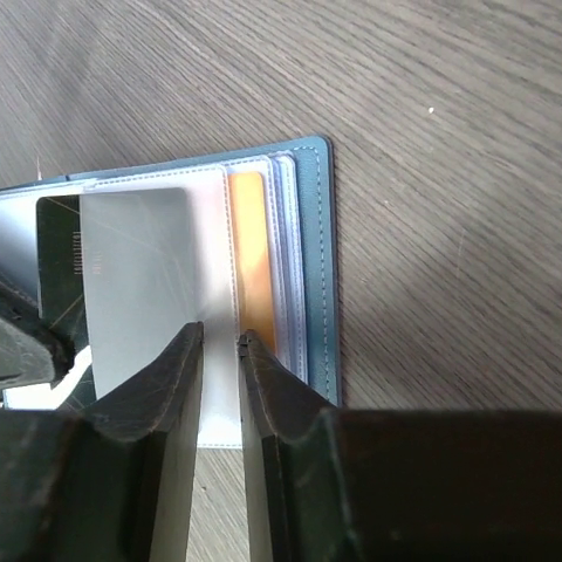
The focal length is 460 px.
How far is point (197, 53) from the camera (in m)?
0.175
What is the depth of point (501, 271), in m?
0.108
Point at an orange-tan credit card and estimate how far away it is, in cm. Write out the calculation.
Pixel: (245, 186)
Edges: (234, 264), (269, 261)
Span in pixels = sqrt((269 - 234)^2 + (264 - 261)^2) = 35 px
True span ≈ 1.2 cm
Distance from the camera = focal length * true span / span in pixels = 460 * 1.2 / 35 = 15.8 cm
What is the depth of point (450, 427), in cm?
3.4
